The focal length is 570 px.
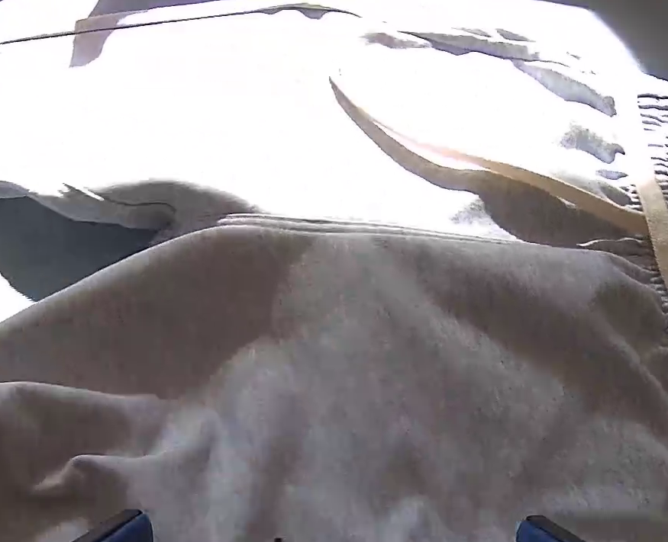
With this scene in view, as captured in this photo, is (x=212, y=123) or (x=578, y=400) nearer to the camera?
(x=578, y=400)

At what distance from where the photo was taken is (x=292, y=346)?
0.803 ft

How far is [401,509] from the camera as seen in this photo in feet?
0.659

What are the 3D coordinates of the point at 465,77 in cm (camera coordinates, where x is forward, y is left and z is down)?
(37.2, -8.7, -13.5)

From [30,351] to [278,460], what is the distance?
124 millimetres

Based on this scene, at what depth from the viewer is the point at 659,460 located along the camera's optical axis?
0.693 ft

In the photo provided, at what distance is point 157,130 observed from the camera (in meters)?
0.357

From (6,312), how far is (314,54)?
0.869 ft

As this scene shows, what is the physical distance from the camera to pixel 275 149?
33.7 cm

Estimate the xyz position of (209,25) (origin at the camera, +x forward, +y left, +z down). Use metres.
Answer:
(0.433, 0.100, -0.204)

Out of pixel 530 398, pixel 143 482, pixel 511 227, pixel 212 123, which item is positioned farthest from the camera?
pixel 212 123

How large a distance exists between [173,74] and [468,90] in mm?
206

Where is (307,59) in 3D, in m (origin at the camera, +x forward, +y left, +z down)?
(0.392, 0.019, -0.153)

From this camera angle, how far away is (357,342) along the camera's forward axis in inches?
9.52

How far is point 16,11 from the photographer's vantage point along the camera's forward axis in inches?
20.39

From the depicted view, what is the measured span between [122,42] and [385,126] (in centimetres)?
25.2

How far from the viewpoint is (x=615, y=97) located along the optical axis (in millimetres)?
337

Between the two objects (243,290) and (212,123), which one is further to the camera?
(212,123)

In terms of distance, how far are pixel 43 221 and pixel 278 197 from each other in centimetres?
14.6

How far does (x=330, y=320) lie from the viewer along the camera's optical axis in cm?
24.9

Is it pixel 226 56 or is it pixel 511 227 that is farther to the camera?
pixel 226 56

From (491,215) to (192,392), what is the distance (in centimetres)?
16.9

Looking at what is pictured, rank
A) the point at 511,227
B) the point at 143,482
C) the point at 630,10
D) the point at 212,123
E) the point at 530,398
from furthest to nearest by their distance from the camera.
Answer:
1. the point at 630,10
2. the point at 212,123
3. the point at 511,227
4. the point at 530,398
5. the point at 143,482
